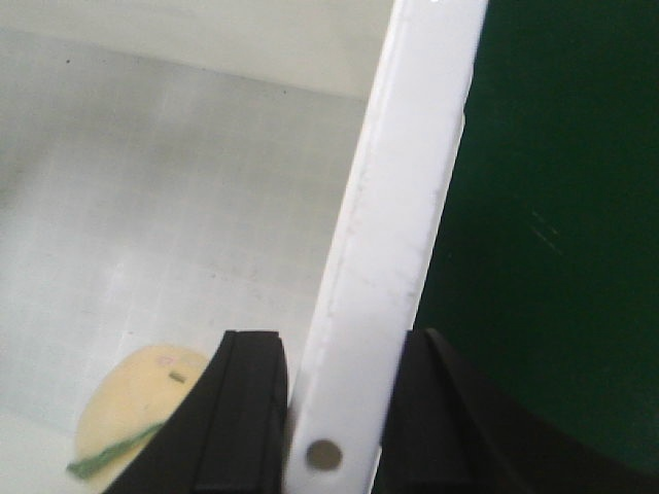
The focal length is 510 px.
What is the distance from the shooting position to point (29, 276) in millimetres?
358

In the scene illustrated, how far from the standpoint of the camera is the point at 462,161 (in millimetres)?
369

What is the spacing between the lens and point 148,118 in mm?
361

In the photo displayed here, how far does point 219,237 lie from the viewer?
1.107ft

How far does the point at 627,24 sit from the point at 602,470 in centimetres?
35.5

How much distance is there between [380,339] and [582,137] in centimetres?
30.6

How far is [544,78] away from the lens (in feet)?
1.124

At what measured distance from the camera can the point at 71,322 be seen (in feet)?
1.130

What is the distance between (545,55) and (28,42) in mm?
372

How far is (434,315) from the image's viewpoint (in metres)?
0.356

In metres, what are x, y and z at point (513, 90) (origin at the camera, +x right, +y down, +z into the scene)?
(0.129, -0.101, 0.355)

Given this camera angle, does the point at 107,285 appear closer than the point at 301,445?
No

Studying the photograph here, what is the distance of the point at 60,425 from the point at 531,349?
0.313 m

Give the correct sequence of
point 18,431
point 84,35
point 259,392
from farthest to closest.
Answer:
1. point 84,35
2. point 18,431
3. point 259,392

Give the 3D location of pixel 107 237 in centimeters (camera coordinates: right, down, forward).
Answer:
(-15.0, 0.2, 35.0)

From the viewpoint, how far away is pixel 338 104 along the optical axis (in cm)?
33.2

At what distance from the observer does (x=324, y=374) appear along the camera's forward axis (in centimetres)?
9.1

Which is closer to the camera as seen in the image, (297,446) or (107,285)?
(297,446)

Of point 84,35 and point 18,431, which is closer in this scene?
point 18,431

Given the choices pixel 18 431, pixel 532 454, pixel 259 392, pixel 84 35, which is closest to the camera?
pixel 532 454

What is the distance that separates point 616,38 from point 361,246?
12.79 inches

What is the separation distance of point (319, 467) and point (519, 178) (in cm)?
30.9

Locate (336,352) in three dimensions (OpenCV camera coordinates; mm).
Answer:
(2, 22, 93)
